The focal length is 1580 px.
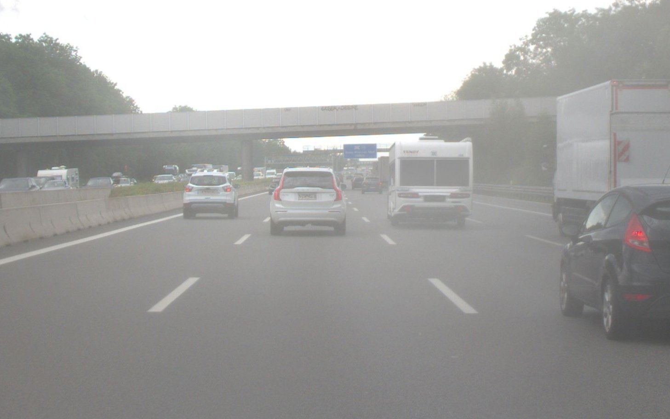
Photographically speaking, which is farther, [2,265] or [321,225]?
[321,225]

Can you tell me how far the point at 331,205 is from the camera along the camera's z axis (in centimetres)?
3837

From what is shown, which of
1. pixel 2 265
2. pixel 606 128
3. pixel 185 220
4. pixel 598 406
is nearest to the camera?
pixel 598 406

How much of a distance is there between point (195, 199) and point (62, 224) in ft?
49.0

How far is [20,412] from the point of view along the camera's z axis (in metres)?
10.5

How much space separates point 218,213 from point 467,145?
12390 millimetres

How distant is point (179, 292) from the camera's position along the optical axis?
836 inches

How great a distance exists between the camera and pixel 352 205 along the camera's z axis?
38477mm

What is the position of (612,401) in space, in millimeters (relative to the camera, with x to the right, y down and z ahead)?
(1943, 1333, 11048)

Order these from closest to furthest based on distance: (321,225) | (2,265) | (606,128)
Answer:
(2,265) → (606,128) → (321,225)

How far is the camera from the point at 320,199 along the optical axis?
38.3 m

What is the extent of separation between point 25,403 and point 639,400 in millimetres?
4307

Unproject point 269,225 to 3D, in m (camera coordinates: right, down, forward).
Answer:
(-1.60, 0.39, 38.48)

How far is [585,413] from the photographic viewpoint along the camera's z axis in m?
10.6

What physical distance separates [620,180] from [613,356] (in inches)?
734

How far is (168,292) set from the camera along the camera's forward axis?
2134 cm

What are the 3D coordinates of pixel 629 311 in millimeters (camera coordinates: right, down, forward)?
(2422, 831, 12978)

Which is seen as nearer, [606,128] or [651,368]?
[651,368]

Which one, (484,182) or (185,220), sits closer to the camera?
(484,182)

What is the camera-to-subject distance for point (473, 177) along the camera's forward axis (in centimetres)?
4460

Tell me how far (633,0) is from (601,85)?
1809mm

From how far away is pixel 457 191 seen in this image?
44.4m

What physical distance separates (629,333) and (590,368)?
1.43ft
